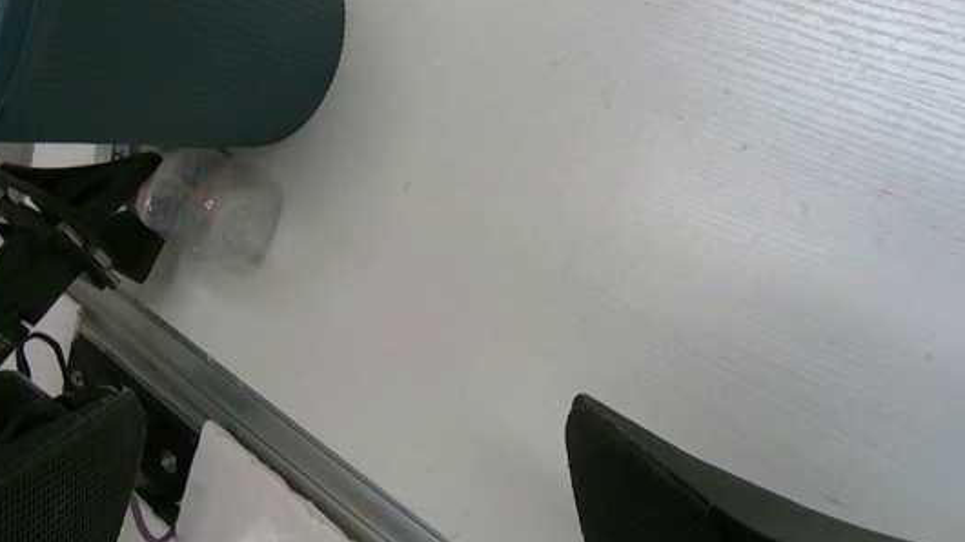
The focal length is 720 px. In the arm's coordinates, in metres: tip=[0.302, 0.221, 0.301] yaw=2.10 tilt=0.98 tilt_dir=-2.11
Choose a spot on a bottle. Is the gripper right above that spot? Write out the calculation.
Bottle: pixel (210, 202)
Going straight down, the gripper lands at: (687, 324)
Offset right in the picture ≈ -0.320 m
Offset up in the picture ≈ 0.076 m
Picture right, in the arm's axes = (cos(yaw), sin(yaw)) = (cos(2.10), sin(2.10)) = (-0.505, 0.863)
Picture up, in the arm's axes = (-sin(yaw), cos(yaw)) = (-0.863, -0.505)
Move = offset right * picture right + offset up * picture up = -0.320 * (-0.505, 0.863) + 0.076 * (-0.863, -0.505) = (0.096, -0.315) m
Goal = tip + move = (0.302, 0.221) + (0.096, -0.315) = (0.398, -0.094) m
Distance to move = sqrt(0.096^2 + (-0.315)^2) = 0.329 m
Lined up (within 0.02 m)? 0.329 >= 0.02, so no
